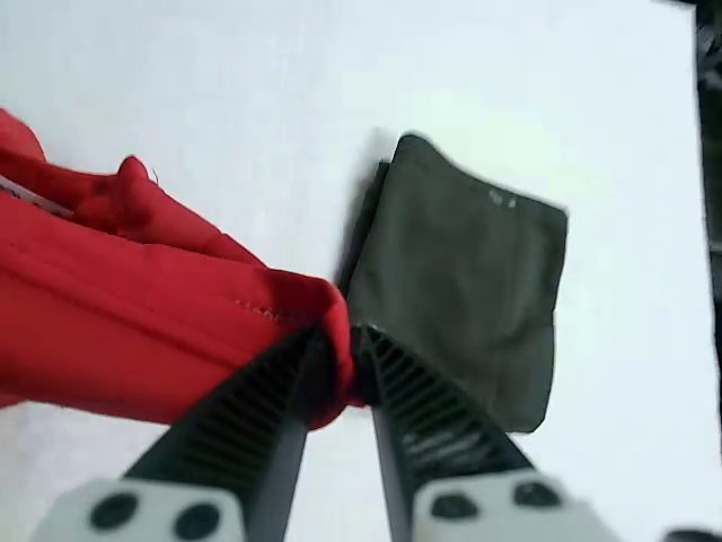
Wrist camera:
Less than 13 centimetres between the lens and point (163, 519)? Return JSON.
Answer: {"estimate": true}
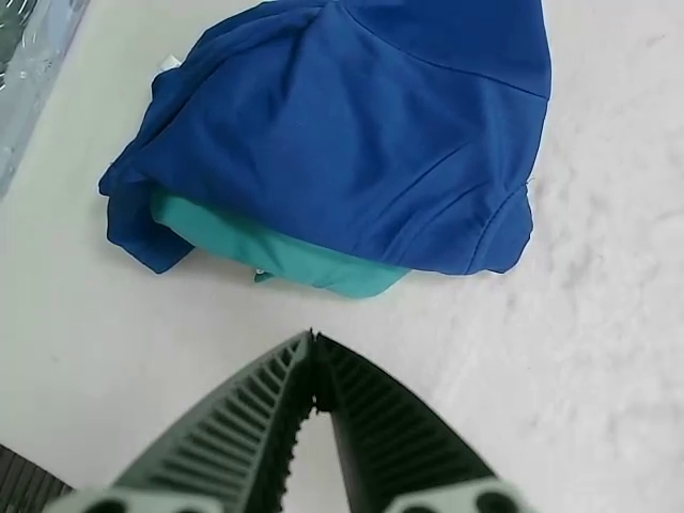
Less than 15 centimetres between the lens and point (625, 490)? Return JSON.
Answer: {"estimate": false}
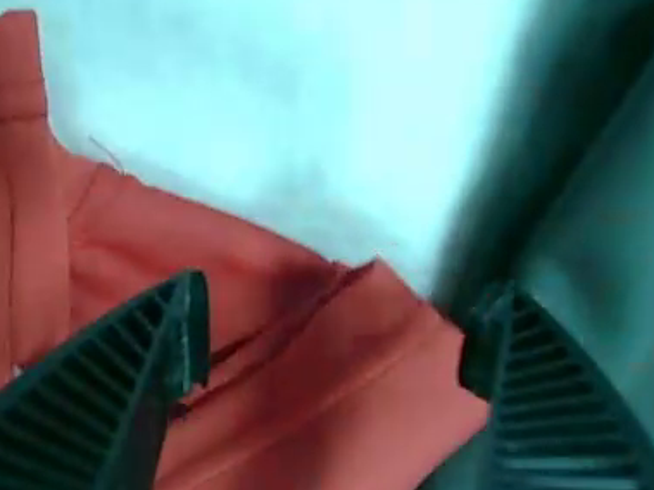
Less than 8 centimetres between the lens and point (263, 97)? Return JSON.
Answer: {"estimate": false}
